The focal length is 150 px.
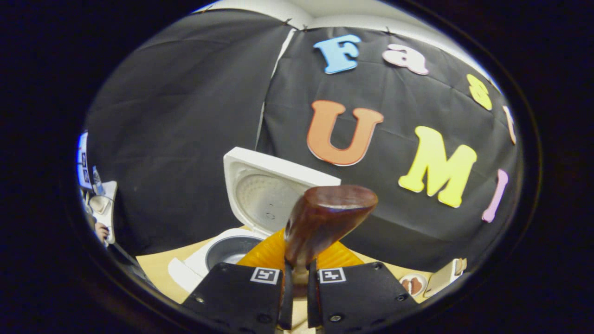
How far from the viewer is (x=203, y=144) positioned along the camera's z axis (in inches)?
27.49

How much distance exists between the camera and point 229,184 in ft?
1.024

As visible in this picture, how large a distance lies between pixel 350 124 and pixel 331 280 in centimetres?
62.2

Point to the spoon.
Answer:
(320, 220)

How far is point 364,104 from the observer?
1.744ft

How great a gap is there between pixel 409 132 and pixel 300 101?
513 mm

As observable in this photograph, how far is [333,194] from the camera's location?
67 millimetres

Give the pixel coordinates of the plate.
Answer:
[412, 284]

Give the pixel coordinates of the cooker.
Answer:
[218,253]

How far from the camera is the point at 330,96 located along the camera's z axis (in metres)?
0.584

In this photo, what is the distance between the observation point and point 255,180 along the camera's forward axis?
292 mm

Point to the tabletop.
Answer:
[155, 271]

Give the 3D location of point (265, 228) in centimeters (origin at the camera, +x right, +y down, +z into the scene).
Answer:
(-8.6, 17.1, 35.2)

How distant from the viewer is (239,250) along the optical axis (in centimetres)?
35.7

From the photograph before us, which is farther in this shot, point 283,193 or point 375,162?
point 375,162

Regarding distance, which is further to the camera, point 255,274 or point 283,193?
point 283,193

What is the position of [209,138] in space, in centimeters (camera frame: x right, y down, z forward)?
(-47.7, -19.0, 68.3)

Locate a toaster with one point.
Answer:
(443, 276)

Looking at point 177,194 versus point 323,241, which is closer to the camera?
point 323,241

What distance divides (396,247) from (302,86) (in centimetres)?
98.4

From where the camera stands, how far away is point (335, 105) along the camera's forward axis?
22.85 inches

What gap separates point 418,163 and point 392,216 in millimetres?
278
